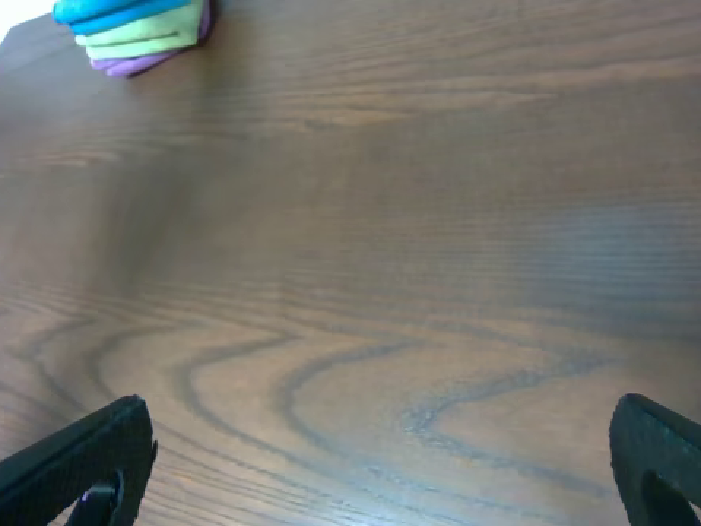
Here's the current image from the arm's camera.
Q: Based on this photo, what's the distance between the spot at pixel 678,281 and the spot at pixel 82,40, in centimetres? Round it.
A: About 64 centimetres
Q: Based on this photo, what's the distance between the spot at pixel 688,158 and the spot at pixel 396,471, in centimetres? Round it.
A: About 24 centimetres
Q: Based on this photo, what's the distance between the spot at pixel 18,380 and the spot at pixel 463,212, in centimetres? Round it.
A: About 44 centimetres
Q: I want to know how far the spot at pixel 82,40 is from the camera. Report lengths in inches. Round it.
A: About 22 inches
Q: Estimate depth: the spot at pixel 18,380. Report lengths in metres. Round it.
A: About 0.46 metres
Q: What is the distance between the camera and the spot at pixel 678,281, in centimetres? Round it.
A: About 24 centimetres
